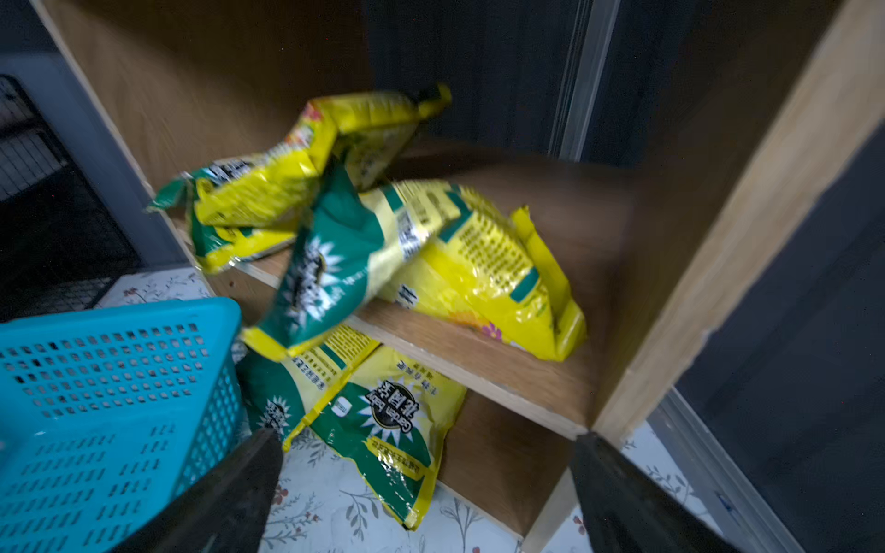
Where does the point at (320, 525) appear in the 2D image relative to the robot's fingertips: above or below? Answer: Below
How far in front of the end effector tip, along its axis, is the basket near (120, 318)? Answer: 0.157m
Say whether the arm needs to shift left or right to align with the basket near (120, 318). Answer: Left
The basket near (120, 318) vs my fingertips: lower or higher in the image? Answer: Higher
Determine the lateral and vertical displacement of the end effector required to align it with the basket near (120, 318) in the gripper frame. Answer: Left: 0.270m and down: 0.065m
